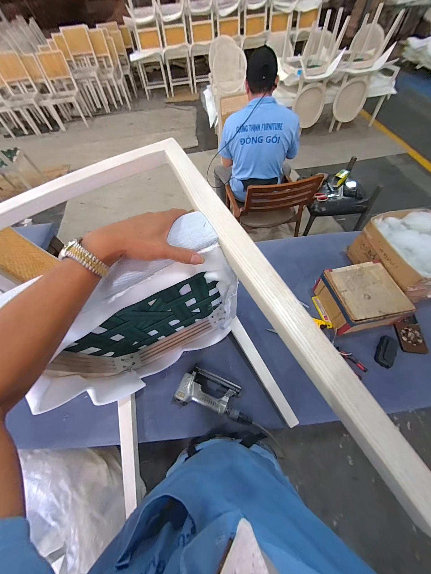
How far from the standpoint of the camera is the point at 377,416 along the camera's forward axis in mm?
201

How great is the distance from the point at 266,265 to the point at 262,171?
4.579 feet

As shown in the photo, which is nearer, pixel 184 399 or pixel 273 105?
pixel 184 399

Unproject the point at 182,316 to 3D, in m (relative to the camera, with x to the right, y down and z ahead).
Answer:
(-0.107, 0.097, 0.655)

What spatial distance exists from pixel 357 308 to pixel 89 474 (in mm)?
1330

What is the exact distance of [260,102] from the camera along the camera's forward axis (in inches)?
45.13

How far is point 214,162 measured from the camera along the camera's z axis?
82.86 inches

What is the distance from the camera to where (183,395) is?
2.134ft

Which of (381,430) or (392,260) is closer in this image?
(381,430)

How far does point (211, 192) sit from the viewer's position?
0.349m

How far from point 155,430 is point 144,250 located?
0.631 m

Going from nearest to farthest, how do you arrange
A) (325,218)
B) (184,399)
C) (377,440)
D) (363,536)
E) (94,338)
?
(377,440)
(94,338)
(184,399)
(363,536)
(325,218)

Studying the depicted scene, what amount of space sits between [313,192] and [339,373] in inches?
54.74

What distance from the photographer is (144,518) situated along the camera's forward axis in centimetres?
20.2

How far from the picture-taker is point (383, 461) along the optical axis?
0.187 m

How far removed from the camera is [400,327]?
0.732 m

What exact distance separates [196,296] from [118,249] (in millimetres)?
335

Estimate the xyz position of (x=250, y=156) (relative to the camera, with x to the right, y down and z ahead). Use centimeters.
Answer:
(23.5, -87.5, 133.8)

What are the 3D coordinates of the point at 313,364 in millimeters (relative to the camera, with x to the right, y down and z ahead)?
(111, 87, 225)

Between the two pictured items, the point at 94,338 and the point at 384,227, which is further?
the point at 384,227

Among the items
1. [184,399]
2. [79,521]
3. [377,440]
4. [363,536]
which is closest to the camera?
[377,440]

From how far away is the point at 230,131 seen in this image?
1.290m

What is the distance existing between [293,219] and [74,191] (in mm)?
1469
